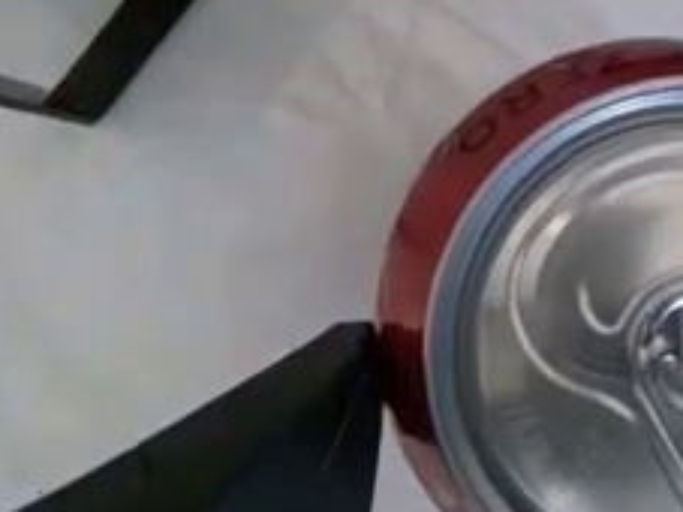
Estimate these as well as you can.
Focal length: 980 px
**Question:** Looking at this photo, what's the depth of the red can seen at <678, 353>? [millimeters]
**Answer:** about 92 mm

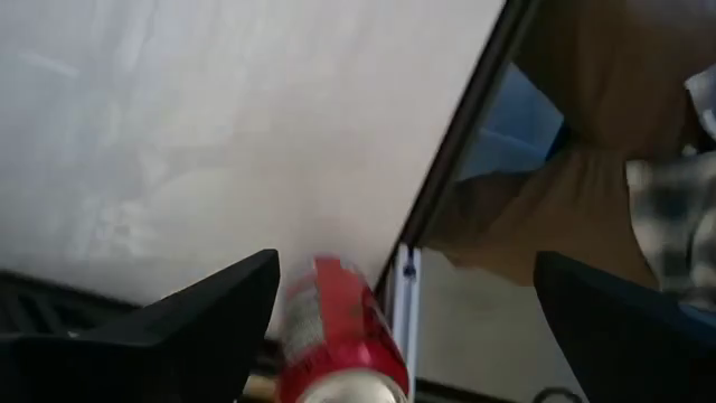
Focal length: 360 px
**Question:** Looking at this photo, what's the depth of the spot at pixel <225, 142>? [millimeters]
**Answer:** about 236 mm

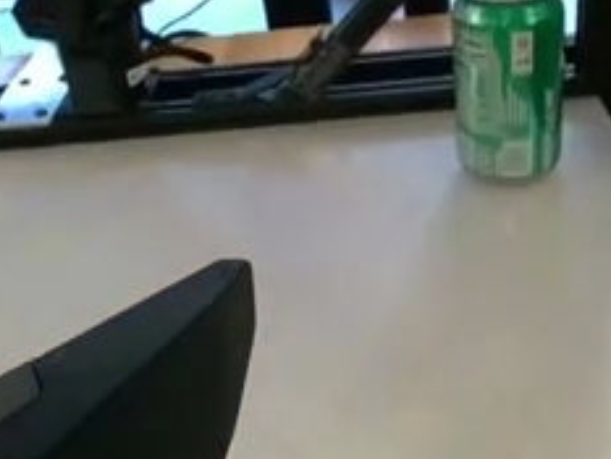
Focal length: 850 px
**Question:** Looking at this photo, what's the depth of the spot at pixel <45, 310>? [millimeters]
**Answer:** about 473 mm

